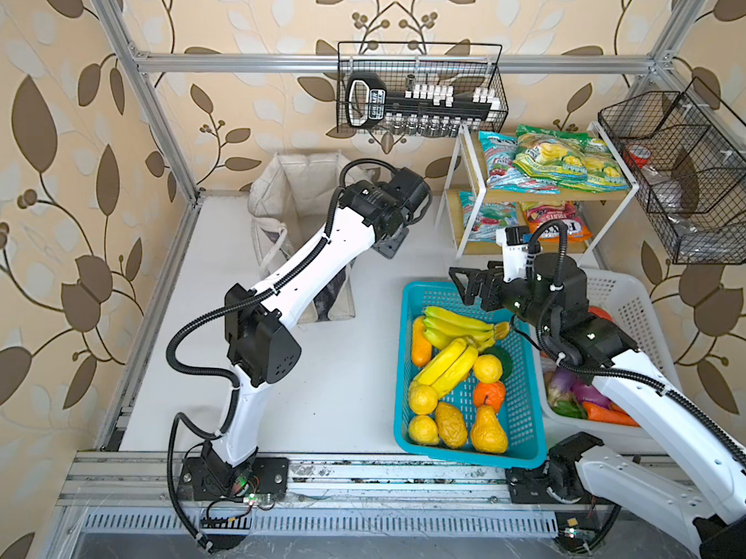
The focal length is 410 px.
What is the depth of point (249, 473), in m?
0.680
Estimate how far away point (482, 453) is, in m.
0.747
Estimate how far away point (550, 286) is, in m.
0.552
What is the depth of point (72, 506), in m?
0.730
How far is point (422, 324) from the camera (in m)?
0.896
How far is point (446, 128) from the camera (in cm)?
89.2
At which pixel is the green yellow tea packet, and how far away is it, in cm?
(543, 153), 75.6 cm
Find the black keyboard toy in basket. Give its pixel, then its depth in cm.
(424, 106), 84.5 cm
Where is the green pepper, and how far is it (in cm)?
(570, 407), 77.5 cm
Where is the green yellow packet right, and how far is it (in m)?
(604, 172), 0.762 m
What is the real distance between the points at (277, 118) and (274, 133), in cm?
4.4
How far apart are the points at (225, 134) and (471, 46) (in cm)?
66.7
